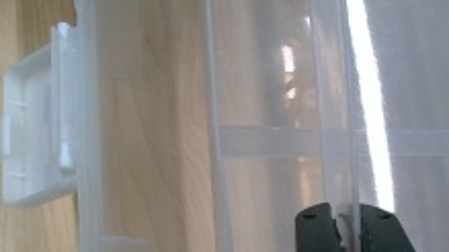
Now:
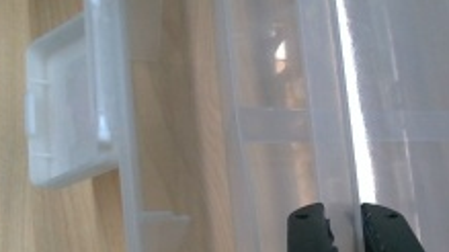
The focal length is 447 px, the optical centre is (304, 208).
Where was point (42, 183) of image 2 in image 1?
[13, 202]
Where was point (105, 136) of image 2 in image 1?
[67, 162]
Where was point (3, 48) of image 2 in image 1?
out of view
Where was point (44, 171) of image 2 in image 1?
[17, 190]
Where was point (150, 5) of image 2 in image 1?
[135, 24]
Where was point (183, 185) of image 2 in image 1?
[161, 200]
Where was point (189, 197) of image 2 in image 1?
[167, 212]
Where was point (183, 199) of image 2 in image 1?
[161, 214]
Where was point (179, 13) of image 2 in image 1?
[163, 32]
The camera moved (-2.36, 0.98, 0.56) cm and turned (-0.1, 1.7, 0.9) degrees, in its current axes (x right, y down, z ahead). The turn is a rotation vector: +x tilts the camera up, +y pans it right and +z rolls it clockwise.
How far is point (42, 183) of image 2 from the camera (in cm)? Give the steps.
Same point in image 1: (13, 202)
Lens distortion: small
Corrected for the turn = (13, 202) rotated by (0.1, -1.7, -0.9) degrees = (-6, 206)
Parallax in x = -6 − 42 = -48 px
Pixels from centre = -6 − 304 = -310 px
Depth = (focal length × move right − pixels from centre × move ahead) ÷ parallax = (447 × (-2.36) − (-310) × 0.56) ÷ (-48) = (-1054.92 − (-173.6)) ÷ (-48) = -881.32 ÷ (-48) = 18.4 cm
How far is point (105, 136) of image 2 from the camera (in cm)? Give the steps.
Same point in image 1: (67, 162)
Lens distortion: small
Corrected for the turn = (67, 162) rotated by (0.1, -1.7, -0.9) degrees = (49, 164)
Parallax in x = 49 − 105 = -56 px
Pixels from centre = 49 − 304 = -255 px
Depth = (focal length × move right − pixels from centre × move ahead) ÷ parallax = (447 × (-2.36) − (-255) × 0.56) ÷ (-56) = (-1054.92 − (-142.8)) ÷ (-56) = -912.12 ÷ (-56) = 16.3 cm
